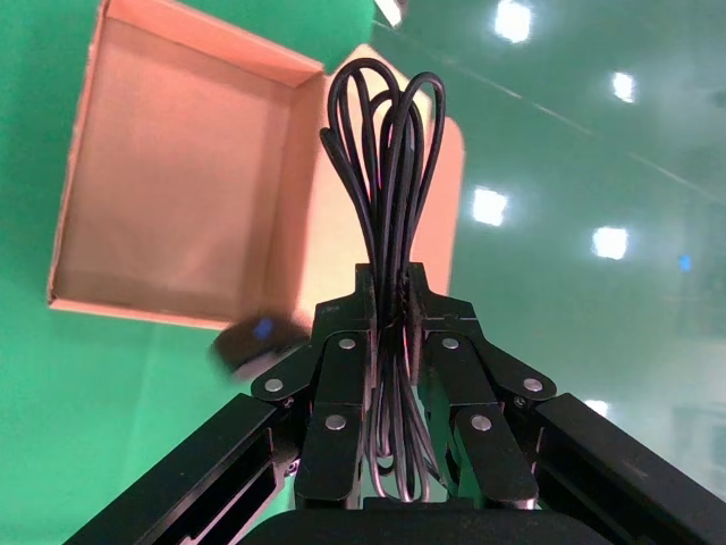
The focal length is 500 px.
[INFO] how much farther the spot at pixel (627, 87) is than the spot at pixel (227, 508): 28.4 inches
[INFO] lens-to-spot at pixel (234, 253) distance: 17.5 inches
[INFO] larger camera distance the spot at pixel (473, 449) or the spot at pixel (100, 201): the spot at pixel (100, 201)
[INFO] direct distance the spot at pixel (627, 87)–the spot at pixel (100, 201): 31.5 inches
